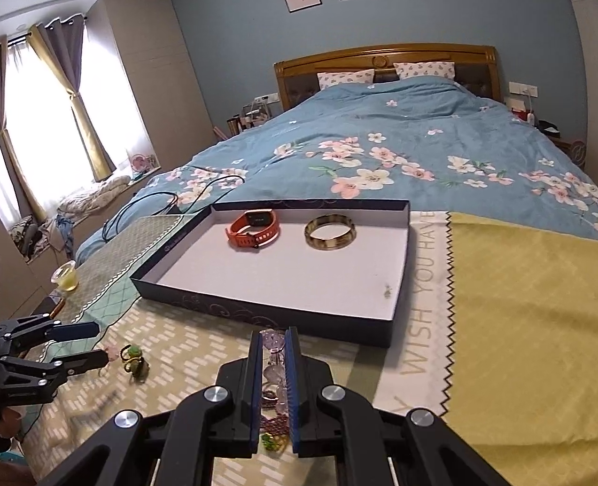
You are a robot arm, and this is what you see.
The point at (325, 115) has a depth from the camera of 141.7 centimetres.
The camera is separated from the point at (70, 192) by 191.9 centimetres.
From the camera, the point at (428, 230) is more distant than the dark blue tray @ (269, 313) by 8.7 centimetres.
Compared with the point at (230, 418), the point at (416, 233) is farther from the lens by 25.2 centimetres.
